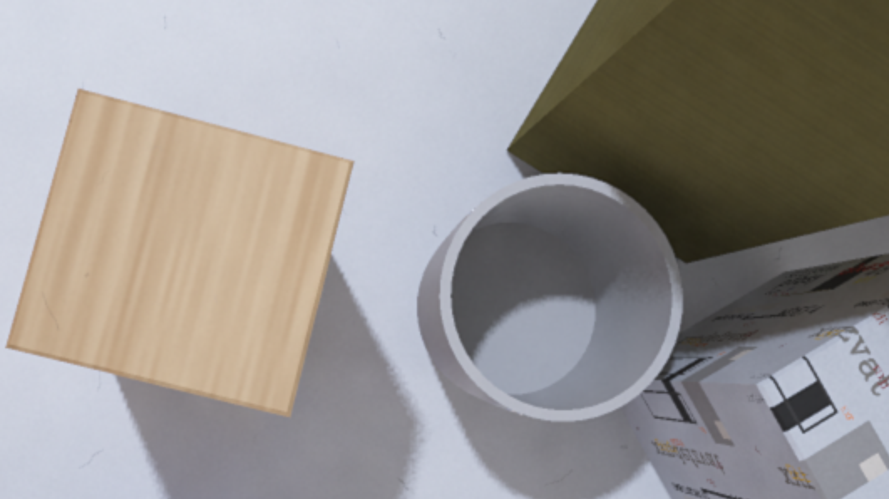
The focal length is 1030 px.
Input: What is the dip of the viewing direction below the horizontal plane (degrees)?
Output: 78
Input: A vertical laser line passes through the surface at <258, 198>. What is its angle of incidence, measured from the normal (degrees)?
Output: 0
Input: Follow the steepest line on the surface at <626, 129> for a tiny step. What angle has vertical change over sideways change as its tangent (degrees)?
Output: 90
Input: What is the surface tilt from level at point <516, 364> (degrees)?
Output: 0
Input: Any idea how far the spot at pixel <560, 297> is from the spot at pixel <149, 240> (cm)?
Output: 14.7
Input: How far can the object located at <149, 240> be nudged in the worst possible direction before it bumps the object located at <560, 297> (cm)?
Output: 2.7
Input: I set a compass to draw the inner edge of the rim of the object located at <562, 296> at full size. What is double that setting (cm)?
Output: 5.3
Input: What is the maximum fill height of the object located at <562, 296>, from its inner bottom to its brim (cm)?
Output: 5.1
